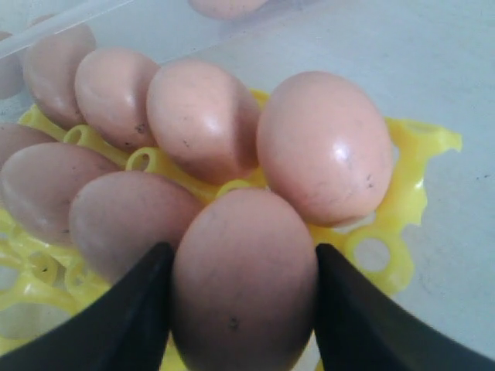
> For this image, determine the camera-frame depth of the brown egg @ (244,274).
8.9 centimeters
